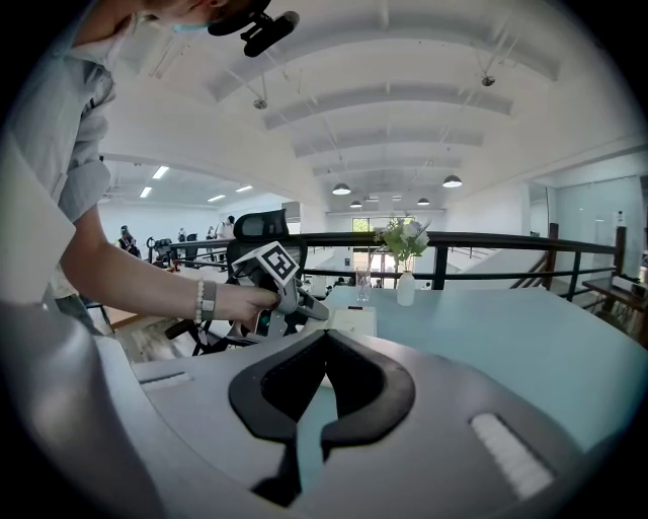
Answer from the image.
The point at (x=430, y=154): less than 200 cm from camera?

no

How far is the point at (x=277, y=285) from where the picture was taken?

22.6 cm

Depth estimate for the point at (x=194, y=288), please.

17.8 cm

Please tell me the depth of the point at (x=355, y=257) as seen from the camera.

745.2 cm

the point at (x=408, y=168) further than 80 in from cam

yes

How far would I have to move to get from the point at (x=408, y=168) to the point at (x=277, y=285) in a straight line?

614.7 cm

